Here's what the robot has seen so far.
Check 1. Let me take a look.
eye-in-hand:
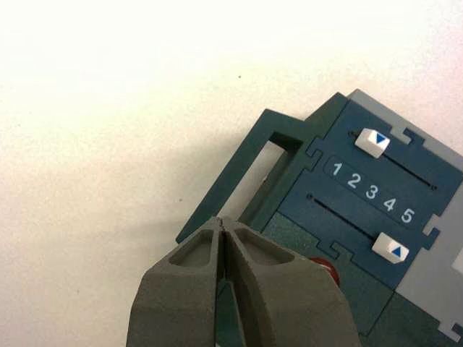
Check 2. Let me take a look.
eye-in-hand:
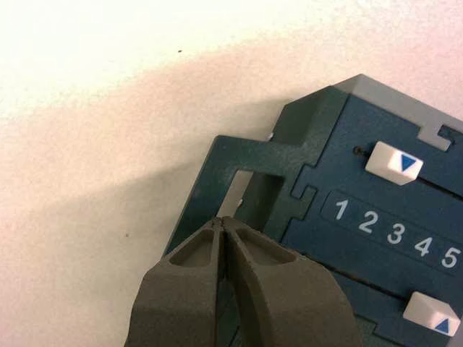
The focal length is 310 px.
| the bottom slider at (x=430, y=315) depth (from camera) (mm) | 148 |
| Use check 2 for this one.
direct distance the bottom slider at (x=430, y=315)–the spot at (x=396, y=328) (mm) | 18 |
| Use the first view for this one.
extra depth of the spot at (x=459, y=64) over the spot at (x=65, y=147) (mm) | 49 |
